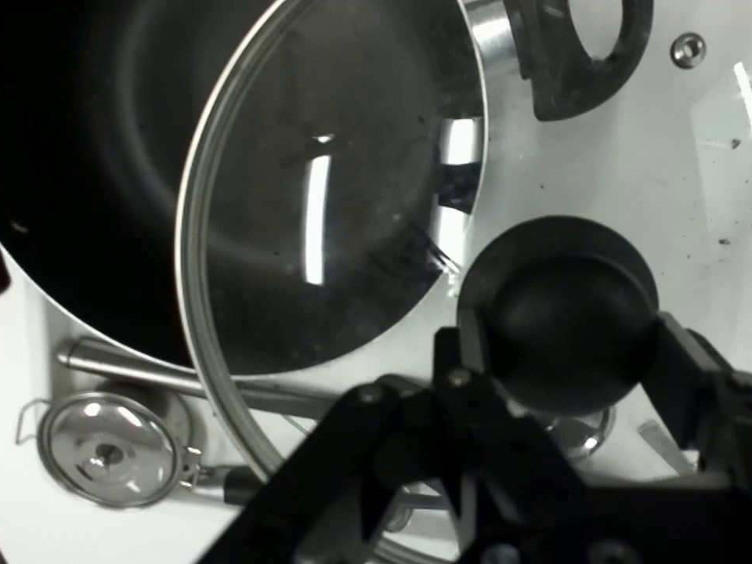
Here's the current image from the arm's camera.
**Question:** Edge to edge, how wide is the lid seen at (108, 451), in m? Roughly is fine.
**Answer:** I'd estimate 0.11 m.

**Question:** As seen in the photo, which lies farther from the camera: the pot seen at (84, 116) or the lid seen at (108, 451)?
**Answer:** The lid lies farther out.

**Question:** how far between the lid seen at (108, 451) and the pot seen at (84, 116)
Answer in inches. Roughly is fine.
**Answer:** They're about 10 in apart.

